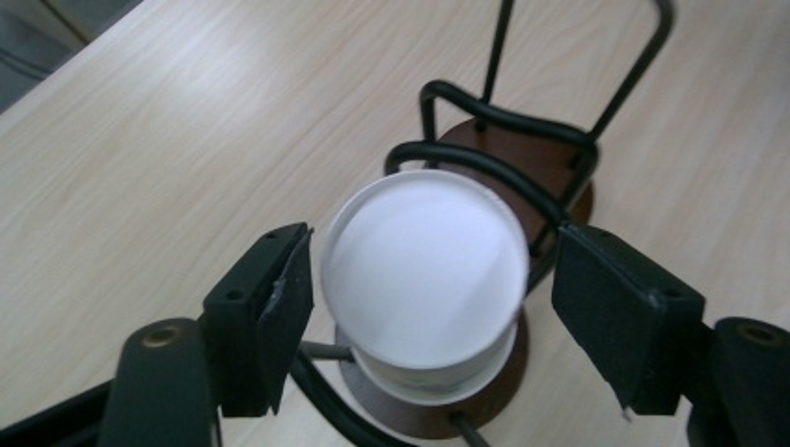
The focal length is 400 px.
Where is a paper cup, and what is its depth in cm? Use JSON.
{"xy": [425, 265], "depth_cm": 9.8}
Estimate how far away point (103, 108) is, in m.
0.318
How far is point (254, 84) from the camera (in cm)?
31.4
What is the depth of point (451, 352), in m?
0.100
